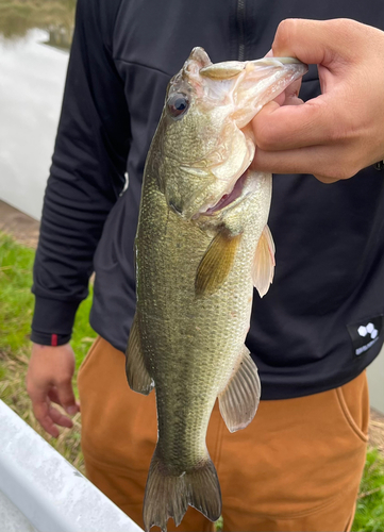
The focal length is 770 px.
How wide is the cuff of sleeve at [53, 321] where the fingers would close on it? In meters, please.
0.065 m
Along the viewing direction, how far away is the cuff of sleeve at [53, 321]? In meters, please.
1.055 m
